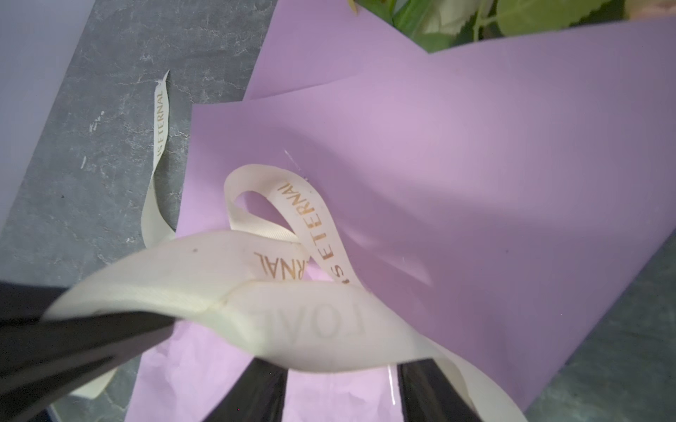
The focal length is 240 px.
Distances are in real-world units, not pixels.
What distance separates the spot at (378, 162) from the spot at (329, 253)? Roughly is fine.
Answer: 5 cm
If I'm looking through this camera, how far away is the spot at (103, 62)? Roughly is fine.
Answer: 35 cm
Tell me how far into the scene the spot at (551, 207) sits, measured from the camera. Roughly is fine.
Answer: 10 cm
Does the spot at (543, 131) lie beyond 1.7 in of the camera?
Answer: Yes
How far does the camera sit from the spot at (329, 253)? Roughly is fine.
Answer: 13 cm
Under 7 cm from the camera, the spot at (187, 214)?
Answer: No
